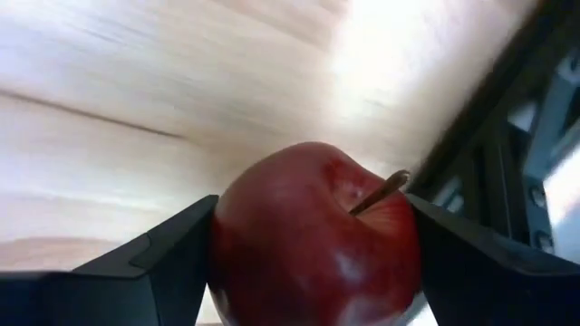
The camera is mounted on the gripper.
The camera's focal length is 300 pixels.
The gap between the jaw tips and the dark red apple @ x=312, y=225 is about 0.037 m.
